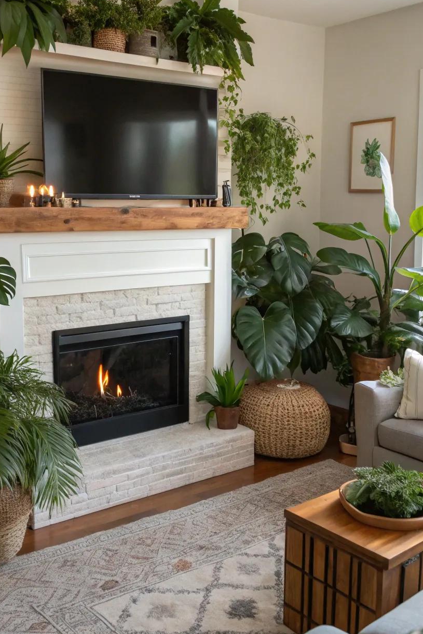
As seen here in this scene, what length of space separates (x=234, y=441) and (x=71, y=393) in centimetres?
93

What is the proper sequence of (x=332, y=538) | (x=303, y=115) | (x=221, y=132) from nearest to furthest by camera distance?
1. (x=332, y=538)
2. (x=221, y=132)
3. (x=303, y=115)

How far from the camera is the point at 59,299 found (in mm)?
3388

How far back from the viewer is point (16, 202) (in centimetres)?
329

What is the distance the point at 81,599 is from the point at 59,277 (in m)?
1.50

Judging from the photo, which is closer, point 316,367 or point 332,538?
point 332,538

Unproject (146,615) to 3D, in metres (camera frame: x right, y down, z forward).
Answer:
(-0.23, 1.06, 2.44)

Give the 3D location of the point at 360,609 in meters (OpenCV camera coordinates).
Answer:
(0.46, 0.90, 2.12)

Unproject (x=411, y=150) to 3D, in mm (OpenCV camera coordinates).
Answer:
(1265, -1056, 4303)

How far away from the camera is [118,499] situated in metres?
3.34

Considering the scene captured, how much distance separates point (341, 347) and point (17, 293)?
263 centimetres

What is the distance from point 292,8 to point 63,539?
133 inches

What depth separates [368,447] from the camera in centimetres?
337

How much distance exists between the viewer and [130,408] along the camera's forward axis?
3.80 meters

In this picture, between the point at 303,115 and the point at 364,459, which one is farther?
the point at 303,115

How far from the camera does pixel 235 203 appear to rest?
435 cm

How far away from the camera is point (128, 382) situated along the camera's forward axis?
3809 millimetres

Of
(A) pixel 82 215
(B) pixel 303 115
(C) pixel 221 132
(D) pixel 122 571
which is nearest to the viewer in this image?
(D) pixel 122 571

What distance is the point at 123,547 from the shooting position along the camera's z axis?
291 centimetres

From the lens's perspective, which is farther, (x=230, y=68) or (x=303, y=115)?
(x=303, y=115)

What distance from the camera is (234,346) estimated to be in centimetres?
448

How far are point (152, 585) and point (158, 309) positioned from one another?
1579 mm

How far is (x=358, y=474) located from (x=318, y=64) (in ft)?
11.0
